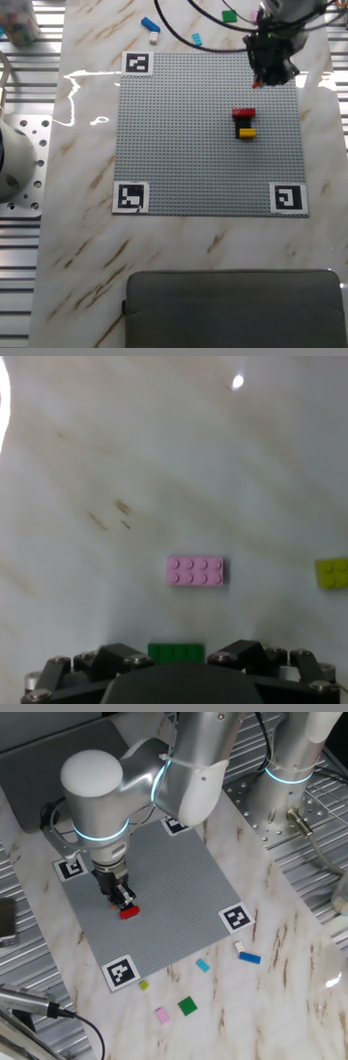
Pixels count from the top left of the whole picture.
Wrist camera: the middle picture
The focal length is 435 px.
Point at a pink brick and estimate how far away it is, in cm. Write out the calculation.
Location: (197, 570)
Edge pixels: (167, 570), (224, 570)
Span in the image = 224 − 167 = 57 px
Physical span ≈ 3.3 cm
Distance from the camera = focal length × physical span ÷ span in the image = 435 × 3.3 ÷ 57 = 25.2 cm
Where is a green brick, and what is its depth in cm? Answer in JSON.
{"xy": [175, 652], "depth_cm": 25.3}
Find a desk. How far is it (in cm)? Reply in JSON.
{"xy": [70, 501], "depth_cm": 25.8}
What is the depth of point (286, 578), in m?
0.258
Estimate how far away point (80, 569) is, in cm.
25.7
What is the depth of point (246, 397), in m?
0.261
